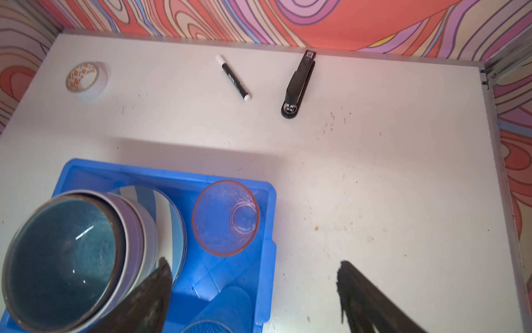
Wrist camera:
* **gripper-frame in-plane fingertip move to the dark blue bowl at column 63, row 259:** left by 27.0 cm, then down by 14.3 cm
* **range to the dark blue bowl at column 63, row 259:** 26.4 cm
